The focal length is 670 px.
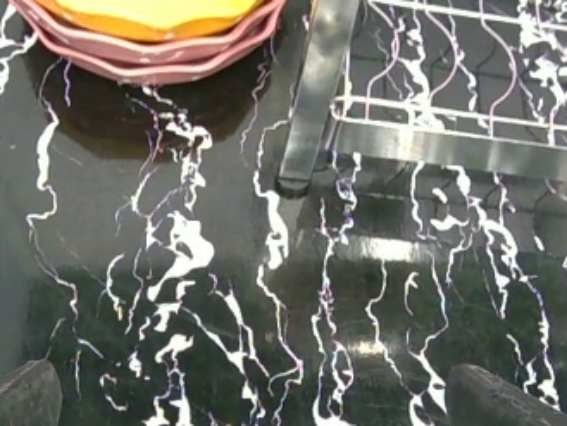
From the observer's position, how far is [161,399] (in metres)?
0.36

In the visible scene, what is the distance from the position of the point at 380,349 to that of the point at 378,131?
123mm

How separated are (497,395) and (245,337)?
0.27 m

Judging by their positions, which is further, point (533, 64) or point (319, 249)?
point (533, 64)

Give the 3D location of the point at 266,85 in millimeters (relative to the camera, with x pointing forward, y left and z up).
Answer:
(469, 12, 85)

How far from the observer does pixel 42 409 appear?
0.13m

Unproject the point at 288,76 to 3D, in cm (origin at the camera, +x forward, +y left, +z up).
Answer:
(47.5, -0.3, 9.2)

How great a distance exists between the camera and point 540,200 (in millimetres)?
449

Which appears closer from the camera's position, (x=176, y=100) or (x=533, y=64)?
(x=176, y=100)

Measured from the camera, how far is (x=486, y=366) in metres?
0.39

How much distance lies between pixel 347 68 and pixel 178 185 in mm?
147

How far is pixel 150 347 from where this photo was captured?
37.1 cm

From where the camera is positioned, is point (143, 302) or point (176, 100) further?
point (176, 100)

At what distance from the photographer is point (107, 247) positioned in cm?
39.8

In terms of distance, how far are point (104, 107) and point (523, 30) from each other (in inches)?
12.27

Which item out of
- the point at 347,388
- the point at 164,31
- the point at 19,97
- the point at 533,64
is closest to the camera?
the point at 347,388

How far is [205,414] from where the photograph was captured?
35.6 centimetres

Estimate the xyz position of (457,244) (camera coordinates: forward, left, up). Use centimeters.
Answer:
(42.7, -10.9, -2.0)

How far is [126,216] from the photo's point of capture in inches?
16.11

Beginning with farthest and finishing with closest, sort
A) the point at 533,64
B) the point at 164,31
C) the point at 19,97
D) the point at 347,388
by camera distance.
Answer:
1. the point at 533,64
2. the point at 19,97
3. the point at 164,31
4. the point at 347,388

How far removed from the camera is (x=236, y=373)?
37.0 centimetres

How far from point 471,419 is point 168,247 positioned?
292mm

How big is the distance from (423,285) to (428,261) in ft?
0.06
